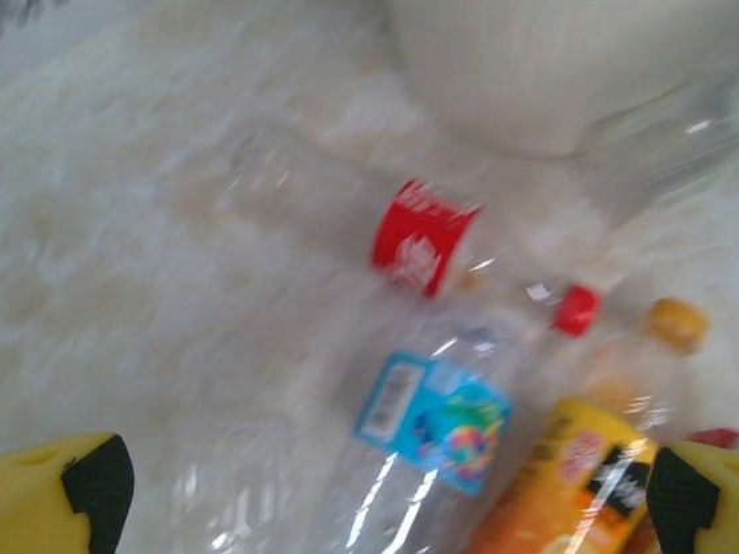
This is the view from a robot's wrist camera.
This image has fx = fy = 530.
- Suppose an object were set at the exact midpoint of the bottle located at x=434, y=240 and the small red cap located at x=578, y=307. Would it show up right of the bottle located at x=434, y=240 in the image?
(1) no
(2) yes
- 2
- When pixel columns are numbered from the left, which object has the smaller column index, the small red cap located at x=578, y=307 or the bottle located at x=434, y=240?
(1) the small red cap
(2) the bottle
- 2
